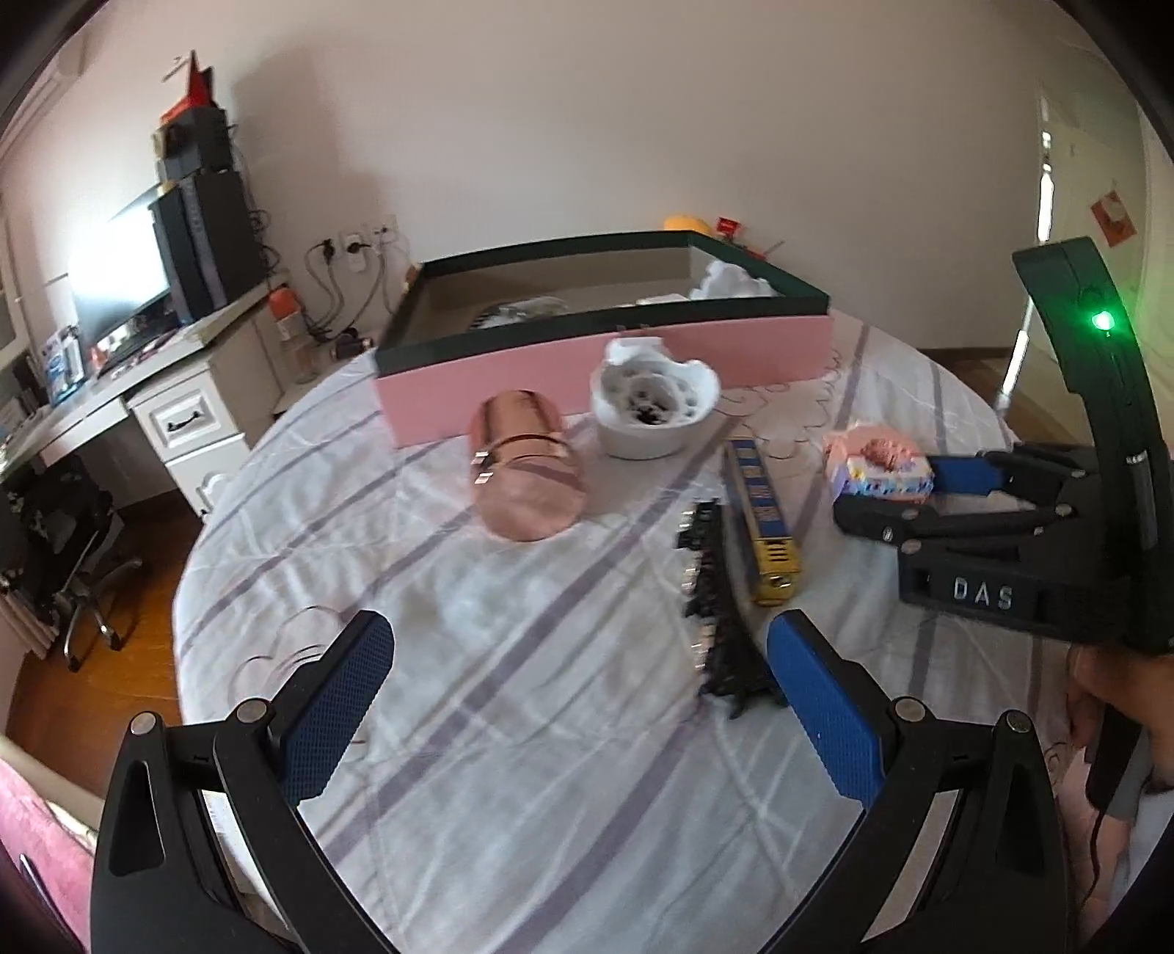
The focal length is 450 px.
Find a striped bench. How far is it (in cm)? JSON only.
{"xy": [514, 734], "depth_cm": 12.0}
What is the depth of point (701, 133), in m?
1.04
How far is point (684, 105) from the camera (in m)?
0.98
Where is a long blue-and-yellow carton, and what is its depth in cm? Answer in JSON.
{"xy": [764, 525], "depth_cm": 15.5}
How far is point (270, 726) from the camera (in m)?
0.06
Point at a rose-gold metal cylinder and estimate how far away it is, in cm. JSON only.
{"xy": [525, 474], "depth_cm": 16.8}
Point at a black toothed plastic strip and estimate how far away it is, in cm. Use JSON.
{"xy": [716, 624], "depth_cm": 13.6}
